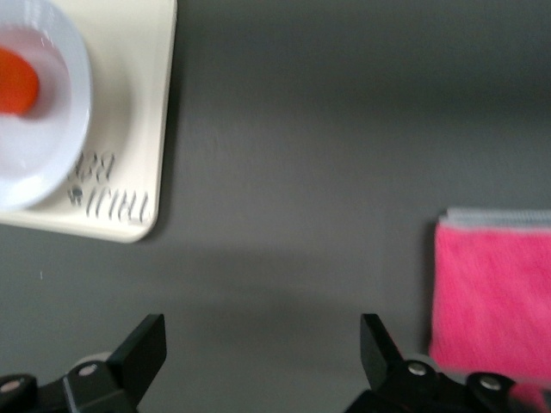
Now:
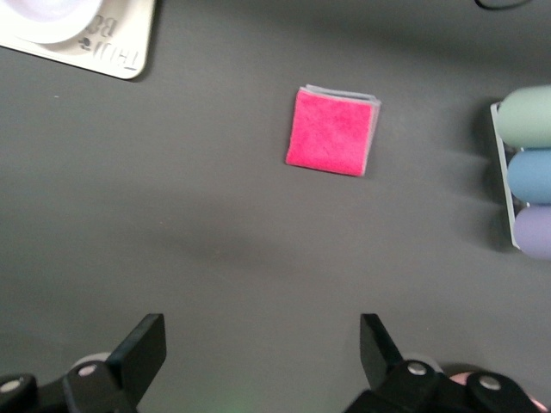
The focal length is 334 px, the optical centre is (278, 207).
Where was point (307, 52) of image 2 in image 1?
[436, 151]
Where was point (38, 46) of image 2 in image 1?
[16, 211]
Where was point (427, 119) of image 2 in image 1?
out of view
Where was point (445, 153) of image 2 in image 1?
out of view
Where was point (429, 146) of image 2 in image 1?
out of view
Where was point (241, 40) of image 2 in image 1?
[310, 152]
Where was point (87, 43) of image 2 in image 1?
[78, 194]
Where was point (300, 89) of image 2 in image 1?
[440, 222]
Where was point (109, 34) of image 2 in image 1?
[107, 176]
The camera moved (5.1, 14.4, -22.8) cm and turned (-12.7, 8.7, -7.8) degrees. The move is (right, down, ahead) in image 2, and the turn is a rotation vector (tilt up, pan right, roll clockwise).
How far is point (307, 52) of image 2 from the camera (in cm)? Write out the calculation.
Match in image 1: (436, 151)
Lens distortion: small
Corrected for the turn = (436, 151) rotated by (12.7, -8.7, 7.8) degrees = (395, 96)
Shift in x = 395 - 307 = 88 px
Pixels from centre = 395 - 278 = 117 px
Depth = (focal length × move right - pixels from centre × move ahead) / shift = (334 × 5.1 - 117 × (-22.8)) / 88 = (1703.4 - (-2667.6)) / 88 = 4371 / 88 = 49.7 cm
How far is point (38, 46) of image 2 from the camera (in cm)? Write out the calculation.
Match in image 1: (16, 211)
Lens distortion: small
Corrected for the turn = (16, 211) rotated by (12.7, -8.7, 7.8) degrees = (-83, 84)
Shift in x = -83 - 38 = -121 px
Pixels from centre = -83 - 278 = -361 px
Depth = (focal length × move right - pixels from centre × move ahead) / shift = (334 × 5.1 - (-361) × (-22.8)) / (-121) = (1703.4 - 8230.8) / (-121) = -6527.4 / (-121) = 53.9 cm
